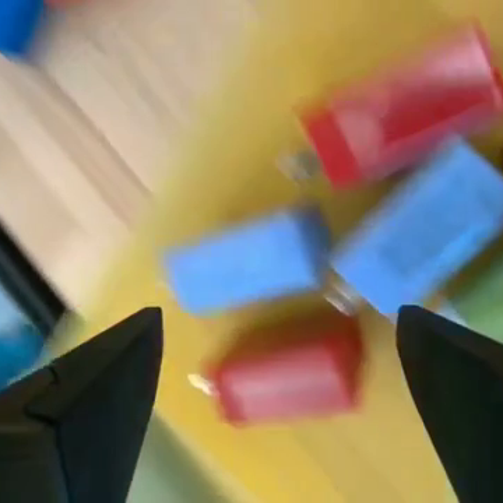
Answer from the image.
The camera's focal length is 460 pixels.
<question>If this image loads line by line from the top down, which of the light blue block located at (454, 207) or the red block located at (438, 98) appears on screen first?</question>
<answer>the red block</answer>
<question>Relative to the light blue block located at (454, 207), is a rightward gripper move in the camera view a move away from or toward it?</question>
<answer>toward</answer>
